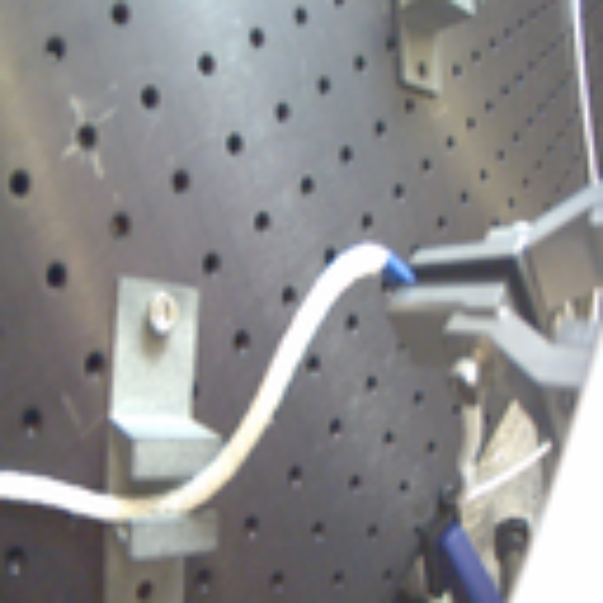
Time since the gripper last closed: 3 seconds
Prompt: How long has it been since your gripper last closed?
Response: It has been 3 seconds since my gripper last closed.

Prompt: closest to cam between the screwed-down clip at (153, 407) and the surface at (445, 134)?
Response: The screwed-down clip at (153, 407) is the nearer one.

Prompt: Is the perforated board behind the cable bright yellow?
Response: No, the perforated board is dark grey.

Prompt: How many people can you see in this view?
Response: None

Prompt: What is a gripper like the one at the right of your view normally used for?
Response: Grasping and holding objects

